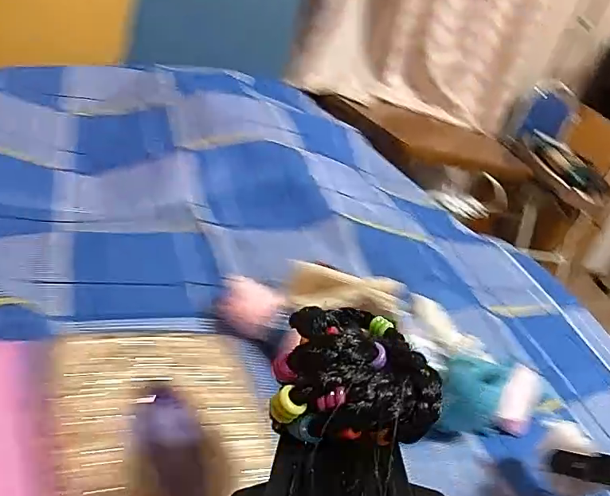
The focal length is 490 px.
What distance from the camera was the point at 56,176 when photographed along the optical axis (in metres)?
0.586

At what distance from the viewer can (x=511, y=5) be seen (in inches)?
52.16

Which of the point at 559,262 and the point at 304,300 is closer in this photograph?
the point at 304,300

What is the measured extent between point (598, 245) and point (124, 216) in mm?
2239

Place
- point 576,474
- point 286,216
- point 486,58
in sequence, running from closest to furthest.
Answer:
1. point 576,474
2. point 286,216
3. point 486,58

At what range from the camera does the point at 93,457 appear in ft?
0.594

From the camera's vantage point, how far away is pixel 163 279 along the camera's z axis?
18.23 inches

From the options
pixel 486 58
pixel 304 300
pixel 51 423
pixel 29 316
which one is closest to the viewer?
pixel 51 423

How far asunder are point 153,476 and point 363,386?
0.129 metres

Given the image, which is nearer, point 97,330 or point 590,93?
point 97,330

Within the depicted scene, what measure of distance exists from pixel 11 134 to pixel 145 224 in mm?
262

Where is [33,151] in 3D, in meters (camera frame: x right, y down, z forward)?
(-0.370, -0.142, 0.591)

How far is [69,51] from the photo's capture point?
80.4cm

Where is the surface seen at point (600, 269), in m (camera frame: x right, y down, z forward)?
(1.532, 0.069, 2.228)

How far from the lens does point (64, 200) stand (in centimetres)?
56.0

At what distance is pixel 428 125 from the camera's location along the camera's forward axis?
1264 mm

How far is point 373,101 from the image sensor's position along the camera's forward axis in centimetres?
126.7

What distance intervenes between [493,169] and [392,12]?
19.88 inches

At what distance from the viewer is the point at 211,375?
24.7 cm

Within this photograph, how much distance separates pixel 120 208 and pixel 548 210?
6.436ft

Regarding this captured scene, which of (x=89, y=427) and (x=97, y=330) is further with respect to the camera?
(x=97, y=330)

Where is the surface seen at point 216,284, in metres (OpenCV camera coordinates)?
(-0.088, 0.035, 0.480)

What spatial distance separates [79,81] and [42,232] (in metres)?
0.394
